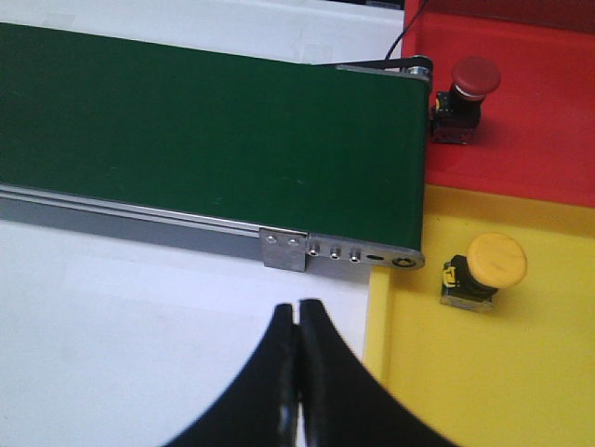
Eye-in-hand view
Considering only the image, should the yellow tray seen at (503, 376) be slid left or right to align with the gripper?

left

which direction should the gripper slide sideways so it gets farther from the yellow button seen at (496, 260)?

left

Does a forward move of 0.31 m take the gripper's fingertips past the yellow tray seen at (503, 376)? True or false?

true

